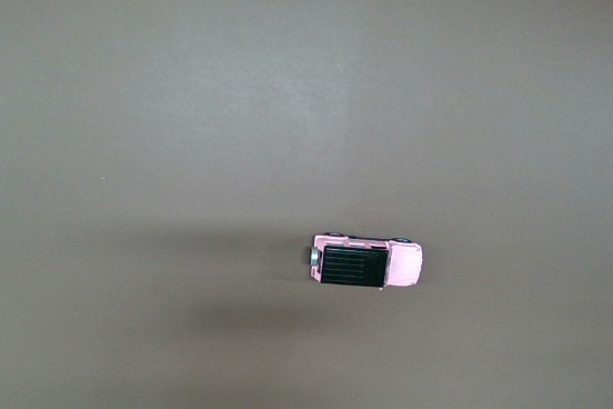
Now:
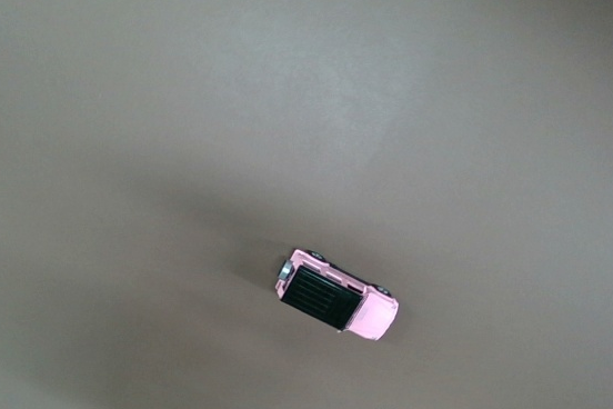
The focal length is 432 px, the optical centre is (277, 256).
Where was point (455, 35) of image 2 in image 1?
[372, 4]
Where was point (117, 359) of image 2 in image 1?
[202, 394]
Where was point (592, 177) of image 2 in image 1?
[537, 70]
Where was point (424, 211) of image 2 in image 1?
[409, 159]
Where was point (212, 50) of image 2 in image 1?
[179, 102]
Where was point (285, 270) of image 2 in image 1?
[314, 256]
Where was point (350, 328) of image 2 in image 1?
[388, 282]
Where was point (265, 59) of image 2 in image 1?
[225, 90]
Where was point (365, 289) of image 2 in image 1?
[387, 244]
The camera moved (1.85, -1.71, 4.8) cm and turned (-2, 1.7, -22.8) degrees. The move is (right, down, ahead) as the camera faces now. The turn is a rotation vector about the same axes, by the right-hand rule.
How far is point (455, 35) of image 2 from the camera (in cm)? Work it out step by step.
In image 1: (372, 4)
Lens distortion: small
With the camera's turn undone = (372, 4) rotated by (2, -1.7, 22.8) degrees = (454, 41)
Shift in y = 41 − 35 = 6 px, too small to triangulate
Depth ≈ 39.6 cm
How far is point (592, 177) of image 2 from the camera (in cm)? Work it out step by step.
In image 1: (537, 70)
Lens distortion: small
With the camera's turn undone = (537, 70) rotated by (2, -1.7, 22.8) degrees = (577, 169)
Shift in x = 577 − 592 = -15 px
Pixels from centre = 577 − 277 = 300 px
Depth = (focal length × move right − pixels from centre × move ahead) / shift = (432 × 1.85 − 300 × 4.8) / (-15) = (799.2 − 1440) / (-15) = -640.8 / (-15) = 42.7 cm
